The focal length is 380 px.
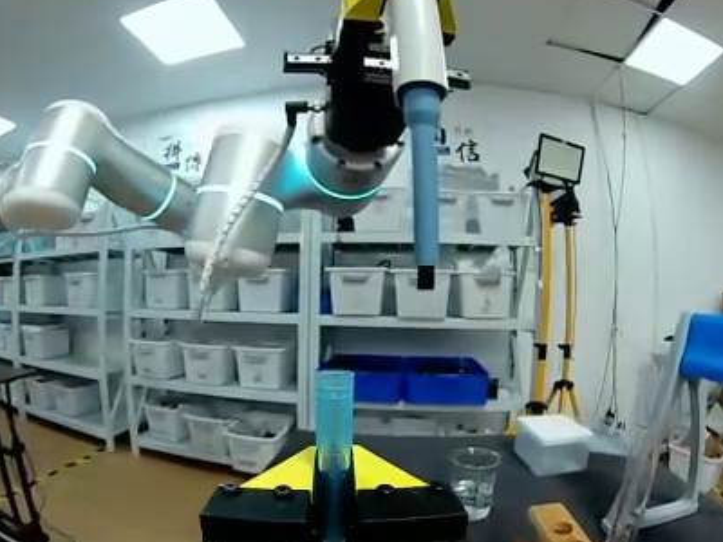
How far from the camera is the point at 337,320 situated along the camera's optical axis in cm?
186.3

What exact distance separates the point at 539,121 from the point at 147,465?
11.501ft

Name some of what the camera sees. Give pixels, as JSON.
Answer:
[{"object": "clear beaker", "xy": [474, 479]}]

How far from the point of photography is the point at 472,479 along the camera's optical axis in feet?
1.281

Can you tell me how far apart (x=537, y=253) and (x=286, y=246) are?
1401 mm

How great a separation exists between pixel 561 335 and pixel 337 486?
2.534 metres

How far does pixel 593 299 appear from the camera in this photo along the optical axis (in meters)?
2.263

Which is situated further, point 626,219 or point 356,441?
point 626,219

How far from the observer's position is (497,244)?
1.824m

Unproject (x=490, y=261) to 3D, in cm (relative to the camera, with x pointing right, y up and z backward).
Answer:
(59.6, 5.5, -169.4)

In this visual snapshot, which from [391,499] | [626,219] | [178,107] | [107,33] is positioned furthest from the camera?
[178,107]

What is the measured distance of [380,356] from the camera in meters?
2.345

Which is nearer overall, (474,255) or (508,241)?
(508,241)

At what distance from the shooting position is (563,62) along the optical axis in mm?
2052

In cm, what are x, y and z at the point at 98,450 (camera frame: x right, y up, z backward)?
(-174.5, -115.5, -187.6)

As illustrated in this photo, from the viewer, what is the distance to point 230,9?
68.34 inches

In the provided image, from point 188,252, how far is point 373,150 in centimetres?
21.2

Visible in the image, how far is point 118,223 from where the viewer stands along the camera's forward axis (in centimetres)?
214.6
